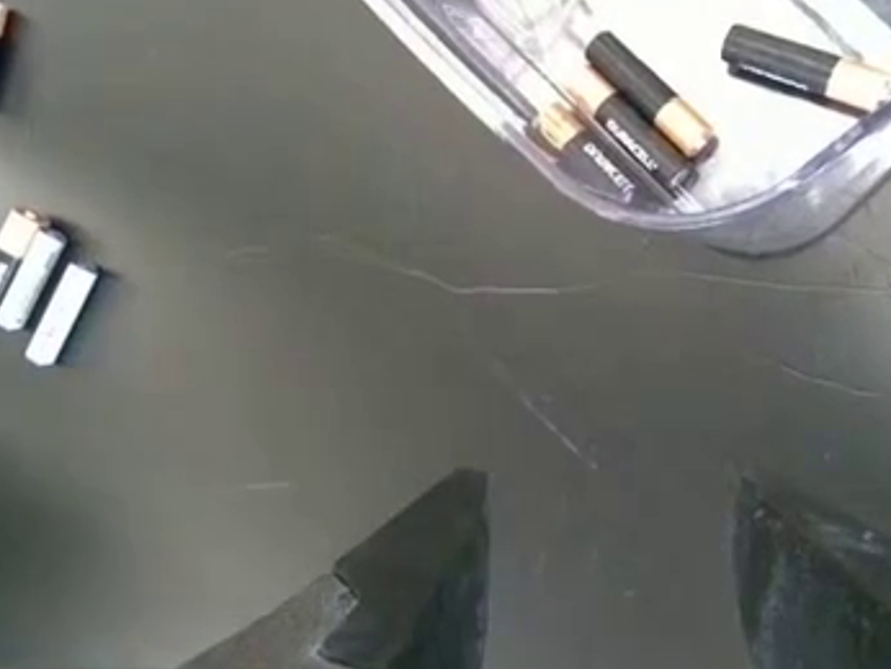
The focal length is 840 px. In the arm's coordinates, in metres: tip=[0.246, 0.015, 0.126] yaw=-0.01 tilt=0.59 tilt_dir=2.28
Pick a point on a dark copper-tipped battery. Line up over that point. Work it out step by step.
Dark copper-tipped battery: pixel (768, 60)
Going straight down, the gripper lands at: (749, 465)
Gap right in the image ≈ 0.009 m
Gap up in the image ≈ 0.108 m
Image right, in the arm's axes = (cos(yaw), sin(yaw)) = (cos(-0.01), sin(-0.01)) = (1.000, -0.010)
Image up, in the arm's axes = (-sin(yaw), cos(yaw)) = (0.010, 1.000)
Move = gap right · image right + gap up · image up = 0.009 · (1.000, -0.010) + 0.108 · (0.010, 1.000) = (0.010, 0.108) m
Target = tip + move = (0.246, 0.015) + (0.010, 0.108) = (0.256, 0.123) m
Distance to move = √(0.010² + 0.108²) = 0.108 m
Lined up before moving (within 0.02 m)? 0.108 ≥ 0.02, so no
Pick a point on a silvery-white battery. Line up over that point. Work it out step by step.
Silvery-white battery: pixel (78, 281)
Going straight down, the gripper lands at: (749, 465)
Gap right in the image ≈ -0.243 m
Gap up in the image ≈ 0.064 m
Image right, in the arm's axes = (cos(yaw), sin(yaw)) = (cos(-0.01), sin(-0.01)) = (1.000, -0.010)
Image up, in the arm's axes = (-sin(yaw), cos(yaw)) = (0.010, 1.000)
Move = gap right · image right + gap up · image up = -0.243 · (1.000, -0.010) + 0.064 · (0.010, 1.000) = (-0.242, 0.066) m
Target = tip + move = (0.246, 0.015) + (-0.242, 0.066) = (0.004, 0.081) m
Distance to move = √((-0.242)² + 0.066²) = 0.251 m
Lined up before moving (within 0.02 m)? 0.251 ≥ 0.02, so no
